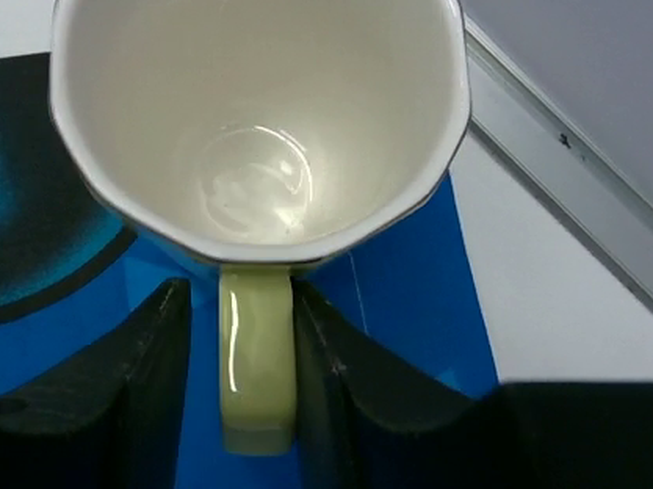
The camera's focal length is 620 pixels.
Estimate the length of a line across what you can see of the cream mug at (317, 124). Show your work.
True size ≈ 7.3 cm
Edge pixels: (132, 223), (465, 46)
Size in the image = sqrt((465 - 132)^2 + (223 - 46)^2) = 377 px
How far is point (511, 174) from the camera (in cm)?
23.9
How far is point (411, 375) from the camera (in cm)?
8.7
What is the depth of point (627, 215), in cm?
24.3
